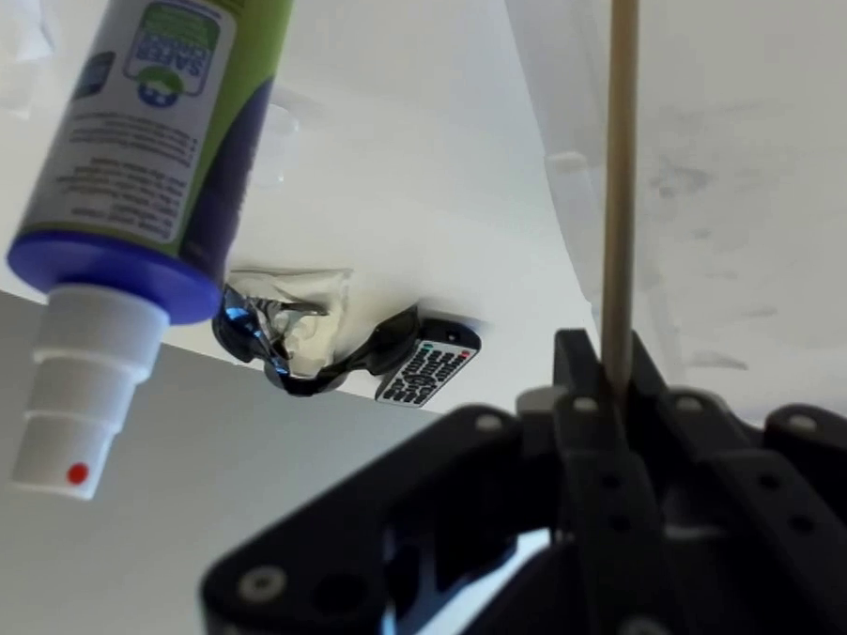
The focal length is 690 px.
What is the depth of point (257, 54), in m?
0.206
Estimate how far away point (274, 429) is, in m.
1.778
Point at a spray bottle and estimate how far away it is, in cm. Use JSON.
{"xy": [128, 229], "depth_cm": 16.4}
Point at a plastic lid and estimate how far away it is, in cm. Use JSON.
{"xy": [102, 323], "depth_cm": 16.6}
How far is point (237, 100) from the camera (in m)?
0.196
